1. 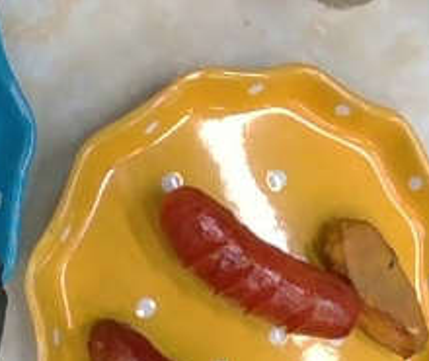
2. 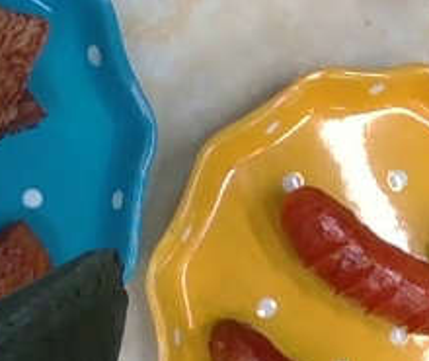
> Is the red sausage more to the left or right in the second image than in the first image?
Right.
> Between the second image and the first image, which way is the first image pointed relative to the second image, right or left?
Right.
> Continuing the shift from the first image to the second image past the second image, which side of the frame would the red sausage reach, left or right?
Right.
